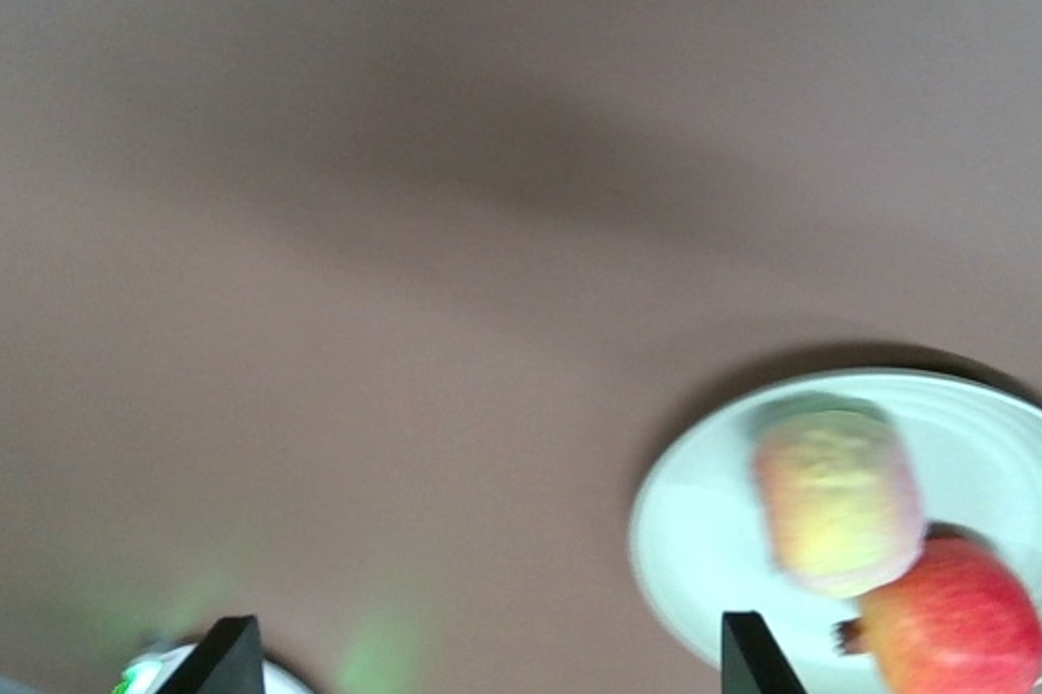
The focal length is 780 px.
If the robot collected items in top-down order as shown in the photo, which of the red apple or the peach would be collected earlier? the peach
Would you need to subtract from the peach's x-coordinate to reach the centre's x? yes
Which way should the gripper drift, right or left, to steer clear of the peach? left
Suppose the planner mirrors the frame horizontally. Which side, right or left, holds the red apple? left
